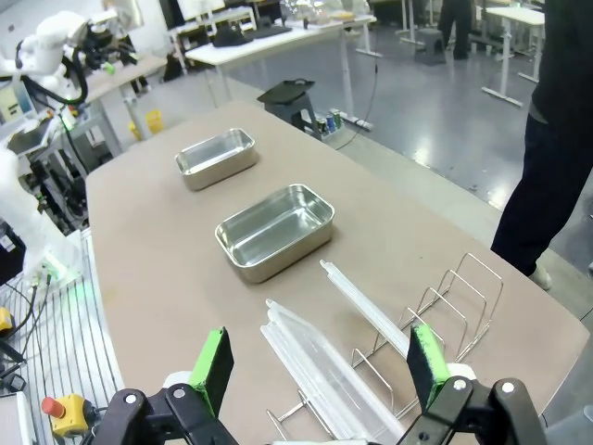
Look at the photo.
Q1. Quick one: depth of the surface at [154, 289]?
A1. 56.1 cm.

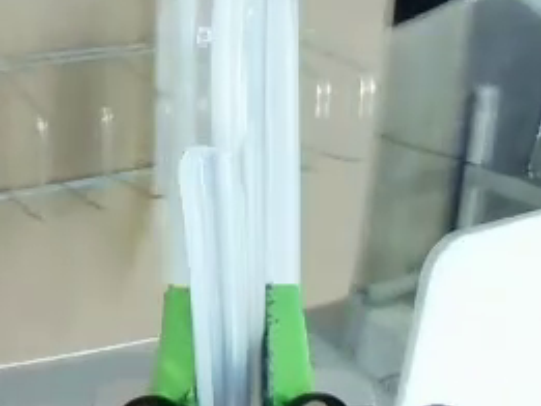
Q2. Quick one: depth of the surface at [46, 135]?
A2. 48.3 cm.

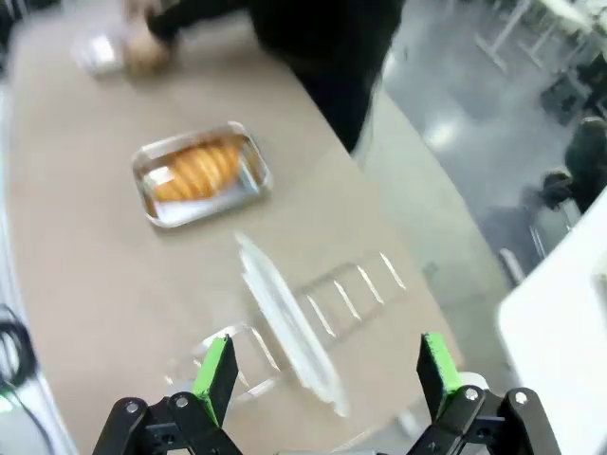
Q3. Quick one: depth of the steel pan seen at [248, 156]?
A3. 53.2 cm.

